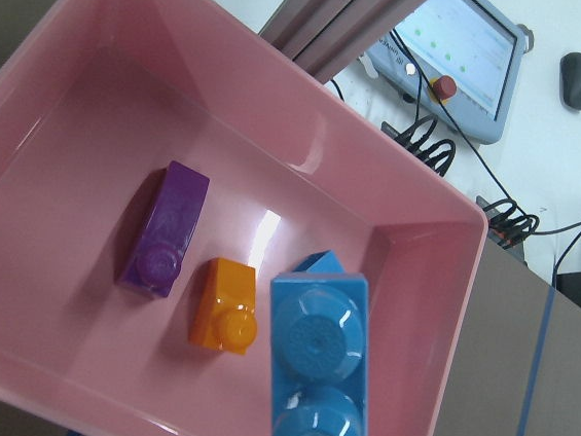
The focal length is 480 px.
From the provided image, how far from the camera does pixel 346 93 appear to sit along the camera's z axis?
607mm

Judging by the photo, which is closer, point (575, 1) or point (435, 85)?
point (435, 85)

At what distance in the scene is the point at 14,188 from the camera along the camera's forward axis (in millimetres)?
313

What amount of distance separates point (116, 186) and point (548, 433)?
50.0cm

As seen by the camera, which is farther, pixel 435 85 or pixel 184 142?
pixel 435 85

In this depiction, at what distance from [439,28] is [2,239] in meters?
0.603

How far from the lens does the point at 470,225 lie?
38.2 cm

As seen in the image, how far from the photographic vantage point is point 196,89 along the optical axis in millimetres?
372

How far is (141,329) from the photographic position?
1.094 ft

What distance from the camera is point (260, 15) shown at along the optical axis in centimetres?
57.0

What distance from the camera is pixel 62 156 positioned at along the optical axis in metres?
0.330

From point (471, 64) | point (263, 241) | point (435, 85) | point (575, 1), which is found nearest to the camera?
point (263, 241)

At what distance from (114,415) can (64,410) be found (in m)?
0.058

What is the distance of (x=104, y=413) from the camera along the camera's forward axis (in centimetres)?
26.9

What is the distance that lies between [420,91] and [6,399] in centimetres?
52.0

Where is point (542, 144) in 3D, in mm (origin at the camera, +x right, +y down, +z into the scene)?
(407, -119, 781)

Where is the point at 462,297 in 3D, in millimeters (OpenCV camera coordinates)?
(125, 58, 350)

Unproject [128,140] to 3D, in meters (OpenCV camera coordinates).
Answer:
(-0.121, -0.058, 0.354)

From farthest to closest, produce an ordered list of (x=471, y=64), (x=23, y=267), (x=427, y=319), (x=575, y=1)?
(x=575, y=1) → (x=471, y=64) → (x=427, y=319) → (x=23, y=267)

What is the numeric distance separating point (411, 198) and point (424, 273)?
6.3 cm

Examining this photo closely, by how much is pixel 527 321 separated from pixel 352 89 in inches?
13.43

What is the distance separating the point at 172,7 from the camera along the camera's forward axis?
30.8cm

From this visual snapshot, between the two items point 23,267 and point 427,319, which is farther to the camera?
point 427,319
